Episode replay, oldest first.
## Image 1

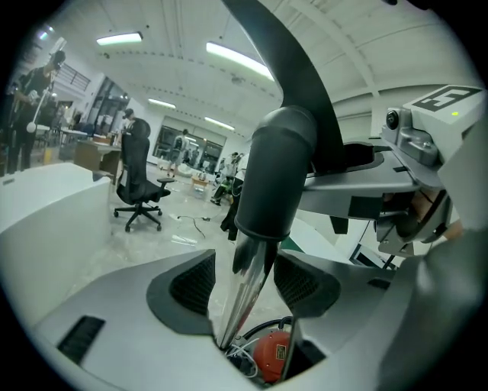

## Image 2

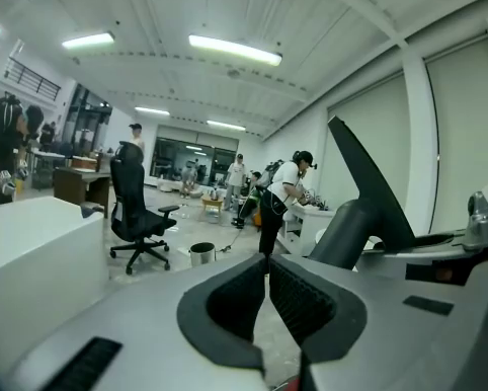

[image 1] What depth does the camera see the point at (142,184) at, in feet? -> 3.0 feet
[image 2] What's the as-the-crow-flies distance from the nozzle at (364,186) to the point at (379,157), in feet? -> 6.3 feet
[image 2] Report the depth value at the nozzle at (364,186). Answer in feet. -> 0.4 feet
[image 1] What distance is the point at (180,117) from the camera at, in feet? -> 12.7 feet
